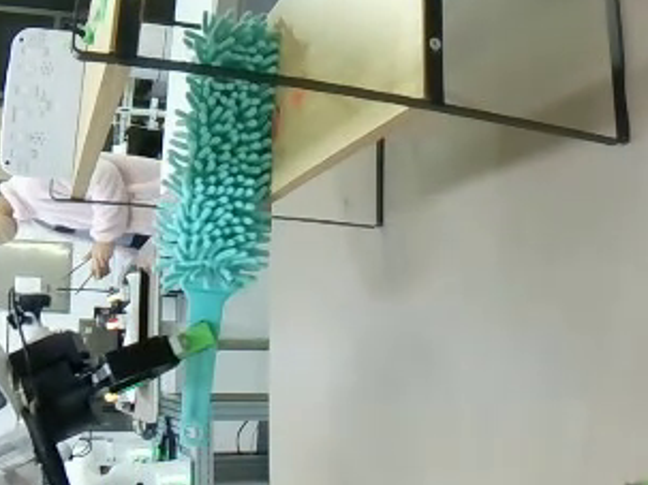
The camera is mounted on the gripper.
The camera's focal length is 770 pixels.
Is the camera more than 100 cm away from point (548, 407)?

No

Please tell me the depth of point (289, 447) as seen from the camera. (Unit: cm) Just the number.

110.6

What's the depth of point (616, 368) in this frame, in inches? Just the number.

19.5

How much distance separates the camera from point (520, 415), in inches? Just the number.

23.4

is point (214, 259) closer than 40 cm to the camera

No

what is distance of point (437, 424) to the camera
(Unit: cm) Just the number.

71.9

